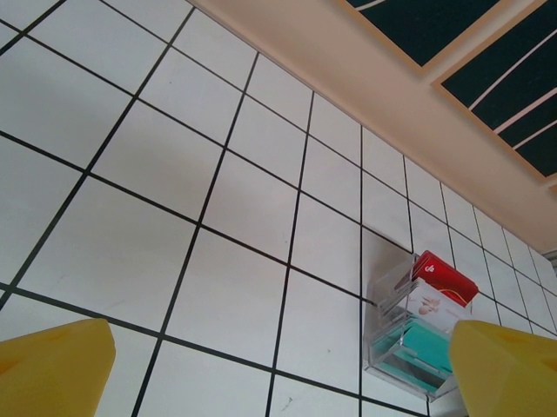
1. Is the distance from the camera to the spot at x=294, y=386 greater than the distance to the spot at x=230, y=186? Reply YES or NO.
NO
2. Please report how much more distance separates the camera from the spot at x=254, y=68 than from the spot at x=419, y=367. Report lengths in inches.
Approx. 4.5 inches
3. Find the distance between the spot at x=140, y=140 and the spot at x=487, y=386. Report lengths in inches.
Approx. 12.2 inches
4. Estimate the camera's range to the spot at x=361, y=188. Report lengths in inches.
Approx. 18.8 inches
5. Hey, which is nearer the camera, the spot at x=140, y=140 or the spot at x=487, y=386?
The spot at x=487, y=386
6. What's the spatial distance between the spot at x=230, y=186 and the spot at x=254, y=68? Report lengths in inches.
Approx. 8.0 inches
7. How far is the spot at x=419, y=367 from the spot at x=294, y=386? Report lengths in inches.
Approx. 5.6 inches
